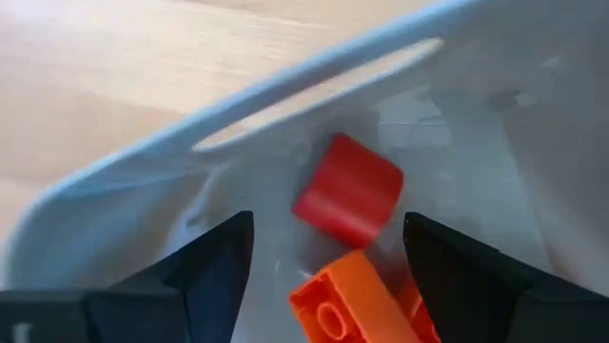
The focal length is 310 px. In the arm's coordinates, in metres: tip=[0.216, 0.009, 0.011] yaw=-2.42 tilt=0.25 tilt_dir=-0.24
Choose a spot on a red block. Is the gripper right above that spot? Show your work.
Red block: pixel (347, 199)
Where the gripper would land: (333, 216)
Gap right in the image ≈ 0.005 m
Gap up in the image ≈ 0.007 m
Image right, in the arm's axes = (cos(yaw), sin(yaw)) = (cos(-2.42), sin(-2.42)) = (-0.751, -0.661)
Image up, in the arm's axes = (-sin(yaw), cos(yaw)) = (0.661, -0.751)
Move = gap right × image right + gap up × image up = 0.005 × (-0.751, -0.661) + 0.007 × (0.661, -0.751) = (0.001, -0.009) m
Target = tip + move = (0.216, 0.009) + (0.001, -0.009) = (0.217, 0.000) m
Distance to move = √(0.001² + (-0.009)²) = 0.009 m
Lined up (within 0.02 m)? 0.009 < 0.02, so yes
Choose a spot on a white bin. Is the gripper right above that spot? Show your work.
White bin: pixel (485, 117)
Where the gripper would land: (333, 216)
Gap right in the image ≈ 0.058 m
Gap up in the image ≈ 0.037 m
Image right, in the arm's axes = (cos(yaw), sin(yaw)) = (cos(-2.42), sin(-2.42)) = (-0.751, -0.661)
Image up, in the arm's axes = (-sin(yaw), cos(yaw)) = (0.661, -0.751)
Move = gap right × image right + gap up × image up = 0.058 × (-0.751, -0.661) + 0.037 × (0.661, -0.751) = (-0.019, -0.066) m
Target = tip + move = (0.216, 0.009) + (-0.019, -0.066) = (0.197, -0.057) m
Distance to move = √((-0.019)² + (-0.066)²) = 0.069 m
Lined up (within 0.02 m)? 0.069 ≥ 0.02, so no
